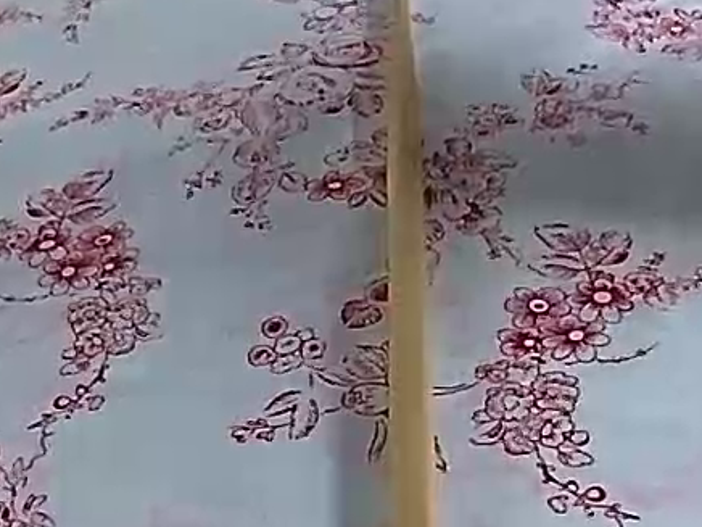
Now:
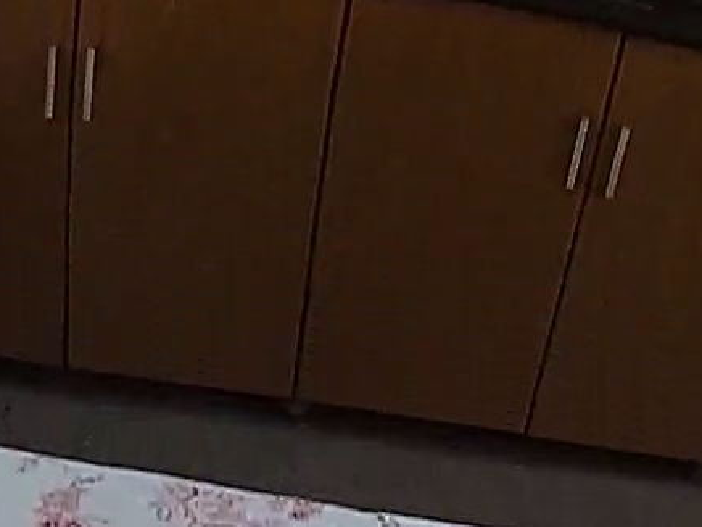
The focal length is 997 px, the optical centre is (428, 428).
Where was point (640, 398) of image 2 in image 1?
out of view
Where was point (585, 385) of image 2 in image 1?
out of view
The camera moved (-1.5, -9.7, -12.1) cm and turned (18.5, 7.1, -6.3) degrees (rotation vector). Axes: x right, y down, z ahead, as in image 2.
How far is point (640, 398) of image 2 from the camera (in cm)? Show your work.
Match in image 1: out of view, so can't triangulate
Depth by eye ~ 158.1 cm
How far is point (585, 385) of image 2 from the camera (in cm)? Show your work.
Match in image 1: out of view, so can't triangulate
Depth by eye ~ 156.9 cm
